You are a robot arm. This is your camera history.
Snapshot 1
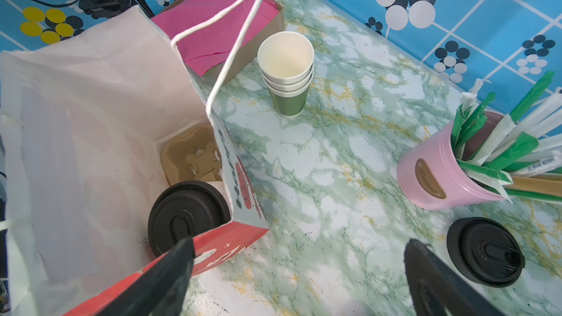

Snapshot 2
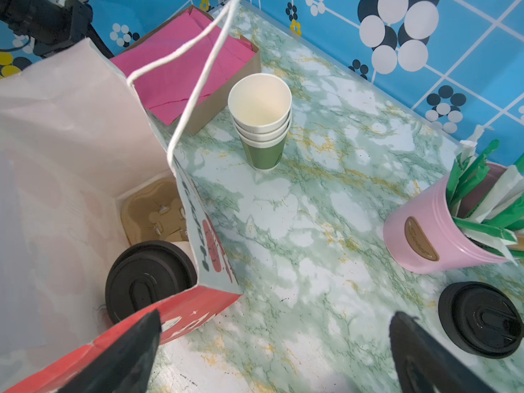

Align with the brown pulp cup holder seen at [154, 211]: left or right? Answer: left
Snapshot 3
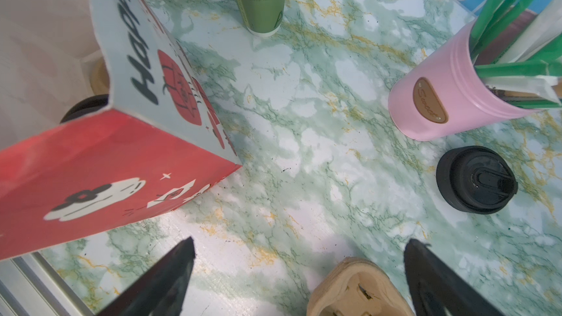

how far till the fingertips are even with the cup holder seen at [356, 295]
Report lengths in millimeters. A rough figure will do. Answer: about 95 mm
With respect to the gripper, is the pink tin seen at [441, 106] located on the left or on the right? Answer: right
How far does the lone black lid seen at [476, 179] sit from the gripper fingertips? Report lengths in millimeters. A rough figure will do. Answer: about 330 mm
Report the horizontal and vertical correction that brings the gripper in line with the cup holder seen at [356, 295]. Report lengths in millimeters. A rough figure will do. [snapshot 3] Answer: right: 79 mm, down: 209 mm
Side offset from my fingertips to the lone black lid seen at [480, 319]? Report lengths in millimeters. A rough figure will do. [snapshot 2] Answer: right: 282 mm
